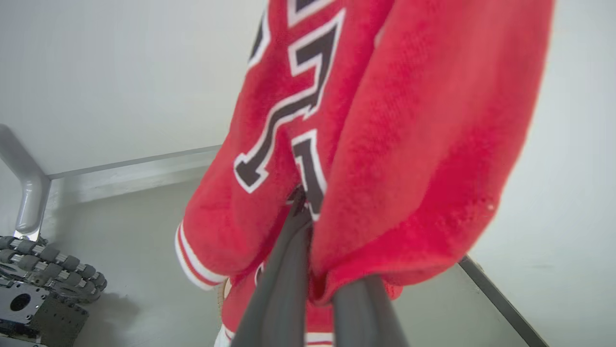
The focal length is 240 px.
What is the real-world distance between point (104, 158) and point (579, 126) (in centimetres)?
108.0

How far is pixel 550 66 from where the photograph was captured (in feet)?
1.57

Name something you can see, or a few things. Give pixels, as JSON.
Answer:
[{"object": "cloth", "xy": [394, 144]}]

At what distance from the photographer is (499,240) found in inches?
24.65

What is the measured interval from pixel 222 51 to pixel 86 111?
0.34 metres

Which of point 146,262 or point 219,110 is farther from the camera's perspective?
point 219,110

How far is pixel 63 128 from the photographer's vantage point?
0.52m

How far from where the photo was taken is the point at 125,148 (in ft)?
1.99

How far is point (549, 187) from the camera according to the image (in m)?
0.52

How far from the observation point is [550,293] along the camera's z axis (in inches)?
21.11

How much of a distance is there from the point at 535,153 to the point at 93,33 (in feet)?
3.21

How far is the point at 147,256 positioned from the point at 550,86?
95.4 centimetres

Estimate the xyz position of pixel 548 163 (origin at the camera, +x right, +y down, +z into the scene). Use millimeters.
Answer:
(527, -63, 512)

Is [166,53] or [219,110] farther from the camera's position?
[219,110]

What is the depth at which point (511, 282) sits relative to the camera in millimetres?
611

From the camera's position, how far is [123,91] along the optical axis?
1.740 ft

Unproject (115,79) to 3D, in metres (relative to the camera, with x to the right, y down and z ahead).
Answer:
(-0.431, -0.248, 0.510)
